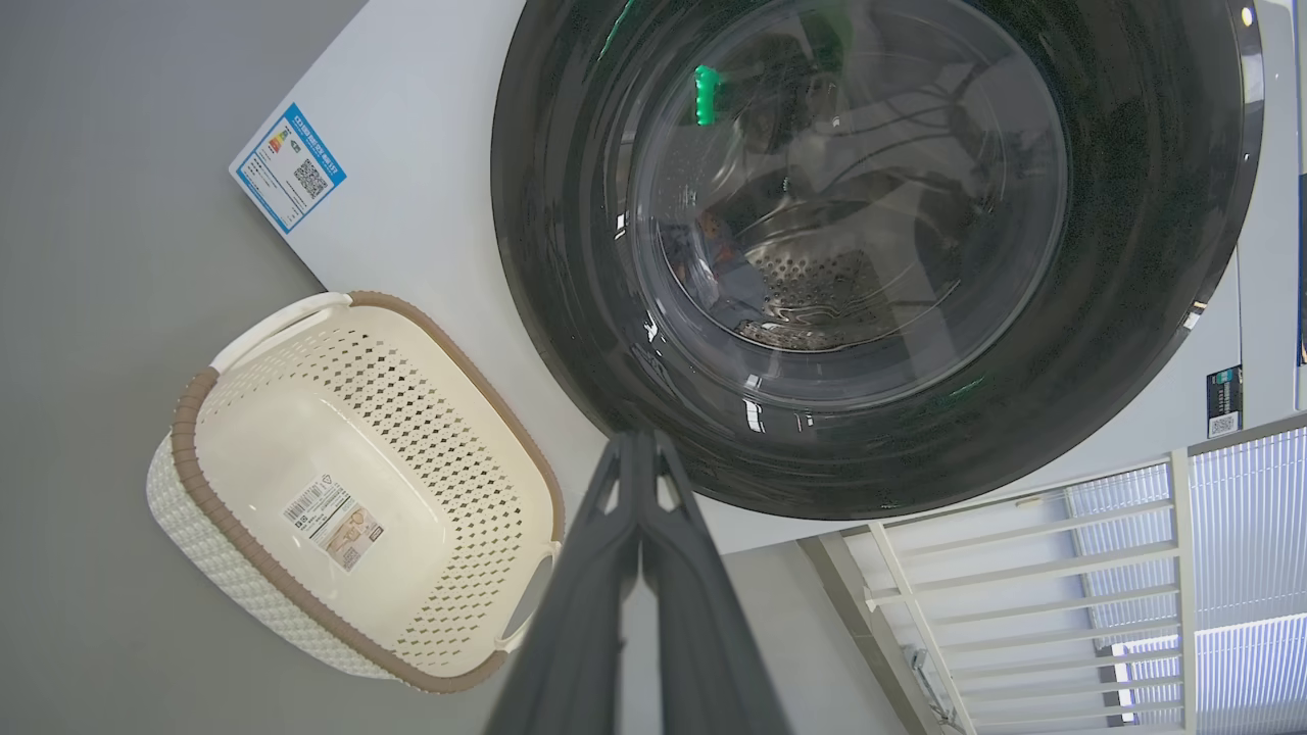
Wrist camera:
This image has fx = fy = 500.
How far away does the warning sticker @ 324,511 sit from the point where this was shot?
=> 16.7 inches
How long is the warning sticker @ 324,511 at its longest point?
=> 3.0 inches
